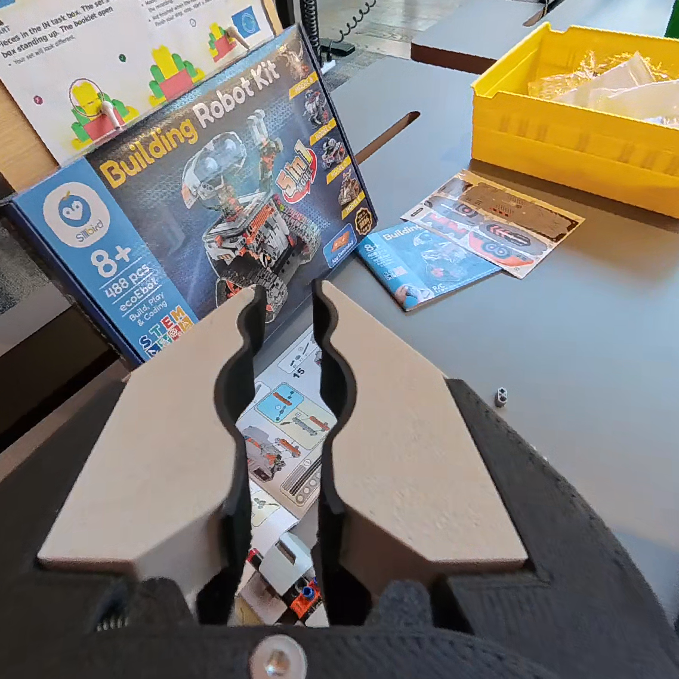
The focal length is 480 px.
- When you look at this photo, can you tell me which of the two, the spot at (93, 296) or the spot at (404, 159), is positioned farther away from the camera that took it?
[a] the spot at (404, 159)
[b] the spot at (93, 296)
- [a] the spot at (404, 159)
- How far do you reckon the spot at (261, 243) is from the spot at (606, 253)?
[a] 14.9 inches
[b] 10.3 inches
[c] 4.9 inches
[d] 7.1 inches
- [a] 14.9 inches
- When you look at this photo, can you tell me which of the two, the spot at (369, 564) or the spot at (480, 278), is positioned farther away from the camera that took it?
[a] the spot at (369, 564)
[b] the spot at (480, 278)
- [b] the spot at (480, 278)
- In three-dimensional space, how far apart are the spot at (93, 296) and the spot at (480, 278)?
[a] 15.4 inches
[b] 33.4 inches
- [a] 15.4 inches
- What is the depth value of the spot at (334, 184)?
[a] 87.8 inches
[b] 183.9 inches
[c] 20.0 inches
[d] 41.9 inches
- [c] 20.0 inches
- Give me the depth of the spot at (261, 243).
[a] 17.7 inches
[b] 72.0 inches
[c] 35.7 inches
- [a] 17.7 inches
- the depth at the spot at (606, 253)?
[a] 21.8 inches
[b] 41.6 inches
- [a] 21.8 inches
